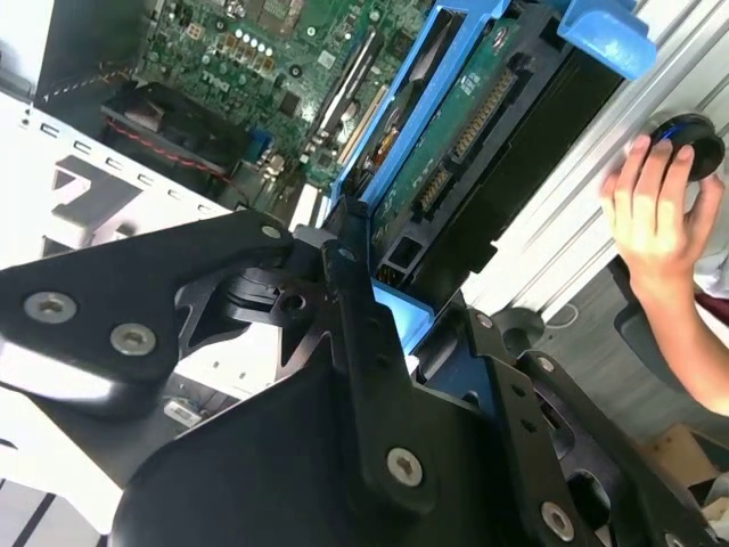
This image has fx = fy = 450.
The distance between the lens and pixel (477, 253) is 4.9 in.
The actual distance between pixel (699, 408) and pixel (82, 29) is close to 91.3 in.
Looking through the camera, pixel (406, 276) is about 5.1 in away.
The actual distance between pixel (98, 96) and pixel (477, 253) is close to 14.3 in.
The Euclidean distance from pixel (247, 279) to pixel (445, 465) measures 2.4 in.
